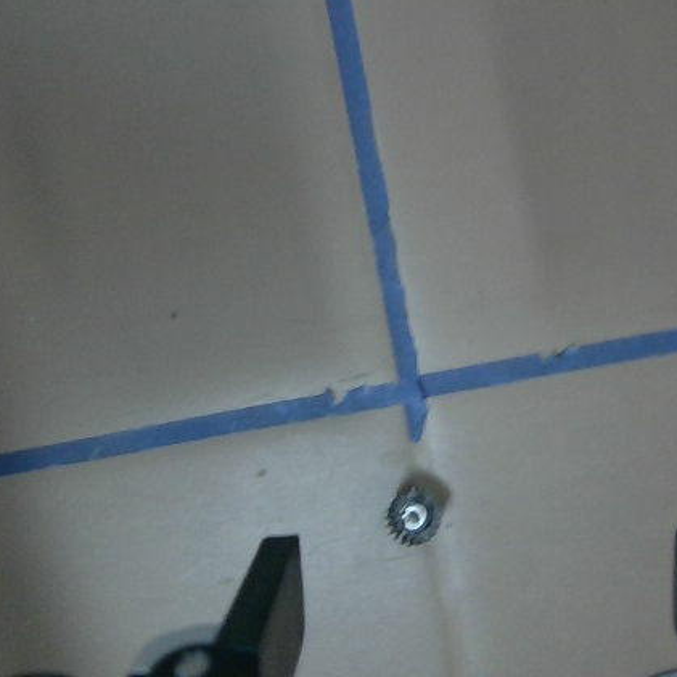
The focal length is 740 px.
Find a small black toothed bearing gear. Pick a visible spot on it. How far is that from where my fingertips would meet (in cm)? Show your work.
Where the fingertips would meet: pixel (486, 565), depth ≈ 16.0 cm
Small black toothed bearing gear: pixel (414, 515), depth ≈ 31.9 cm
Ahead = object depth − fingertip depth = 31.9 − 16.0 = 15.9 cm
Right of the fingertips ≈ -2.0 cm
Down from the fingertips ≈ 3.8 cm
Distance = √(ahead² + right² + down²) = √(15.9² + (-2.0)² + 3.8²) = 16.5 cm
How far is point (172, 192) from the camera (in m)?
0.306
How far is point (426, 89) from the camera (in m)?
0.296
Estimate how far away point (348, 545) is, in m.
0.323
